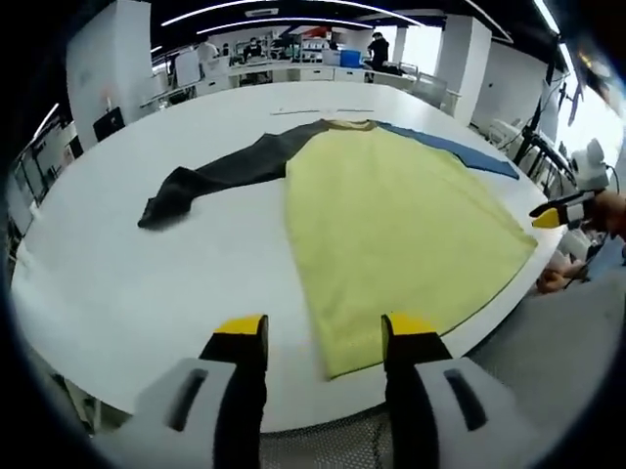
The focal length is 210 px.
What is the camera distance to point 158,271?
0.557 ft

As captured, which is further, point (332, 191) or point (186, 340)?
point (332, 191)

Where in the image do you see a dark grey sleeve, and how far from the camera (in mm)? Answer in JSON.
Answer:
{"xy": [225, 176], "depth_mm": 264}

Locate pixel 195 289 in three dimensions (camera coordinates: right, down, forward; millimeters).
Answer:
(-121, 57, 164)

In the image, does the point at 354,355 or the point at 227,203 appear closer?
the point at 354,355

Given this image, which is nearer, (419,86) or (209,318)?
(209,318)

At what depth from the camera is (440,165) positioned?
1.088 ft

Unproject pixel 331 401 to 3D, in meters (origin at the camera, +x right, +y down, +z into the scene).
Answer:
(0.006, 0.126, 0.113)

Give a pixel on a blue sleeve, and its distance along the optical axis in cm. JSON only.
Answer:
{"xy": [450, 149], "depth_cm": 39.7}

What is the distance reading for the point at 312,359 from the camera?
0.135 meters

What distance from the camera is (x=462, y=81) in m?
2.587

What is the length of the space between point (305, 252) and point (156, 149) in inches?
19.06

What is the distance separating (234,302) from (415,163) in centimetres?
33.7

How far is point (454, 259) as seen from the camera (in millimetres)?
198

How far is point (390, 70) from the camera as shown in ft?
6.937

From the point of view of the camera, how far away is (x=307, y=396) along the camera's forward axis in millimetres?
115

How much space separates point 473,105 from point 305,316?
17.267 feet

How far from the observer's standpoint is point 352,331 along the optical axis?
0.149 m

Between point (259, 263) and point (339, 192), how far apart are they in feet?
0.426

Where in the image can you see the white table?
(147,284)
